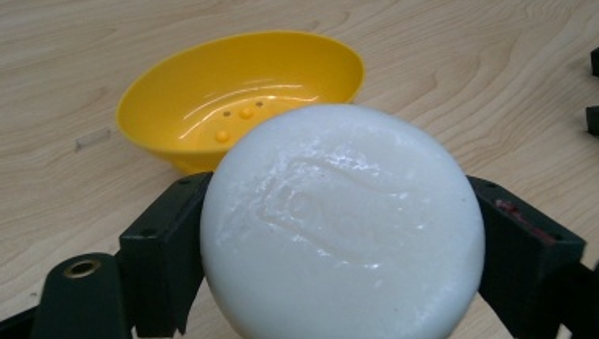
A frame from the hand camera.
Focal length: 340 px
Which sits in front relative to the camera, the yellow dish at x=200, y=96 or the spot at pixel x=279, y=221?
the spot at pixel x=279, y=221
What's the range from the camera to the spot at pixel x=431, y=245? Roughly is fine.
70 millimetres
